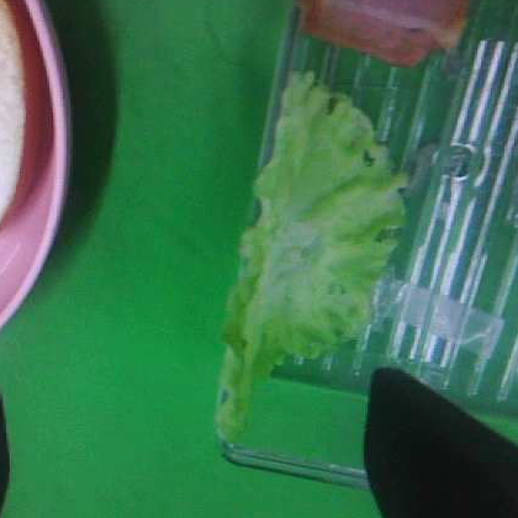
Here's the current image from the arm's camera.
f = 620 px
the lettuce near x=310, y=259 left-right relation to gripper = right
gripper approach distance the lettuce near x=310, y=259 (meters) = 0.106
